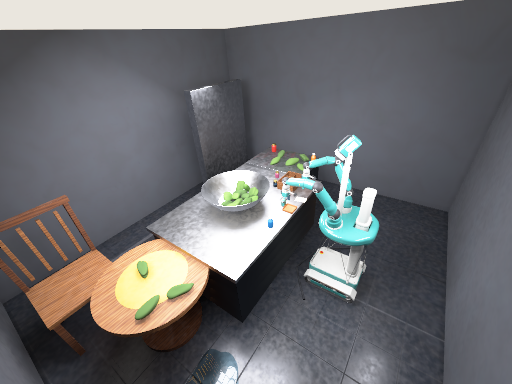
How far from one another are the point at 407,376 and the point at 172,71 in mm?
4575

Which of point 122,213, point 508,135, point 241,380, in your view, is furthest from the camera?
point 122,213

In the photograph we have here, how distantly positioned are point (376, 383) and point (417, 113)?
3.191m

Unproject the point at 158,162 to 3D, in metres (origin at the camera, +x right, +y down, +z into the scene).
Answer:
(-1.618, -0.489, 3.868)

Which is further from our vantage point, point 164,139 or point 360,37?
point 164,139

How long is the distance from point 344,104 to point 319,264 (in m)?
2.537

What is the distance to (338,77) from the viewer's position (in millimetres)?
3551

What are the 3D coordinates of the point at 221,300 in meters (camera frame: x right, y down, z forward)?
(-0.345, 1.086, 2.333)

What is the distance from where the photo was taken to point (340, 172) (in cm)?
222.1

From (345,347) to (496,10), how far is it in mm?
3697

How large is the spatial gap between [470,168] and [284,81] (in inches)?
118.77

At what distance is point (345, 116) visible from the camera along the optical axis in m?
3.762

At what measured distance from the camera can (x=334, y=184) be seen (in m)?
4.423

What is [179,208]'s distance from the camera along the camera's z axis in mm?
2761

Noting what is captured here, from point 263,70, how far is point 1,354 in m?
4.635

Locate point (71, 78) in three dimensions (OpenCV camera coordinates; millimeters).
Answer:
(-2105, -1295, 2660)

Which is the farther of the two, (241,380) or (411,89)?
(411,89)

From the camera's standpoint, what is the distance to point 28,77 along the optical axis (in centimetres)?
237.9

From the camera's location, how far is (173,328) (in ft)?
7.480

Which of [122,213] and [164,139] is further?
[164,139]

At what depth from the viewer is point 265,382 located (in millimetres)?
1920

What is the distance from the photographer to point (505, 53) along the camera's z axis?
98.92 inches

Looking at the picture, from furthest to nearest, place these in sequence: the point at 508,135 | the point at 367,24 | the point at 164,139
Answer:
the point at 164,139 → the point at 367,24 → the point at 508,135
